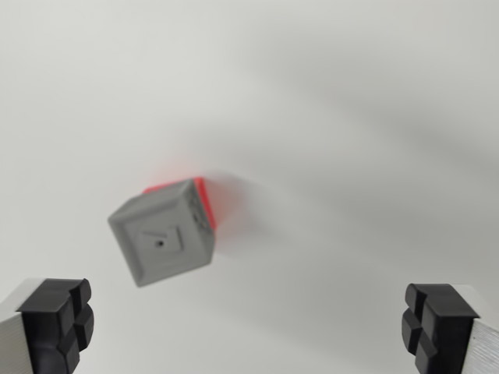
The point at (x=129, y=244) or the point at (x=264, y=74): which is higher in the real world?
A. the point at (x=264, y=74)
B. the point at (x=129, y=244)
B
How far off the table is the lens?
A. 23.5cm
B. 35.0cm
B
